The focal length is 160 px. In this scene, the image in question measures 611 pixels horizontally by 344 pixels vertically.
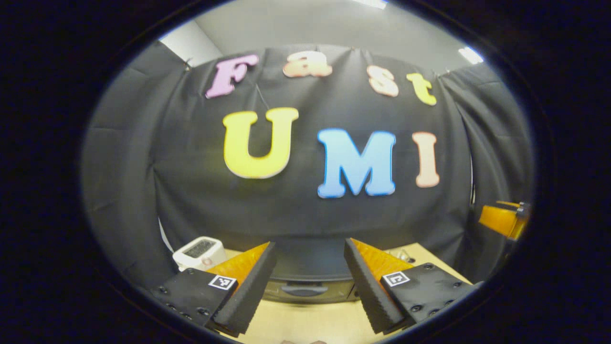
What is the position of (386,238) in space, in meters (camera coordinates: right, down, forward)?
(0.432, 0.385, 0.680)

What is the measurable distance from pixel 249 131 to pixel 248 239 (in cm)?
60.0

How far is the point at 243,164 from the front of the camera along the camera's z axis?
0.624m

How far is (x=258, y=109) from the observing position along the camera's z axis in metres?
0.631

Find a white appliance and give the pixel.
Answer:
(199, 251)

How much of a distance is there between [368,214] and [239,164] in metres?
0.642

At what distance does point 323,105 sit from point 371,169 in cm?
38.8

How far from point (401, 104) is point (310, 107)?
0.493 metres

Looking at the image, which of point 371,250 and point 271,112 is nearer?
point 371,250

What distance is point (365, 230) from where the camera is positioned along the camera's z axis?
2.185 ft

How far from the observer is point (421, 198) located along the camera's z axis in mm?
641

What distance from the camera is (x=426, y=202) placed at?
645 millimetres

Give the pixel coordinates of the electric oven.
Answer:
[305, 282]

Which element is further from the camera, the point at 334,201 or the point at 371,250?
the point at 334,201

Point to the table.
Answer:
(310, 322)

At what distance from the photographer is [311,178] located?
63.7cm

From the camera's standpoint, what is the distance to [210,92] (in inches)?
24.32

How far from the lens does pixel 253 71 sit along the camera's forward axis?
0.619m

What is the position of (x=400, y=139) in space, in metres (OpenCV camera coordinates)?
(0.451, -0.194, 0.617)
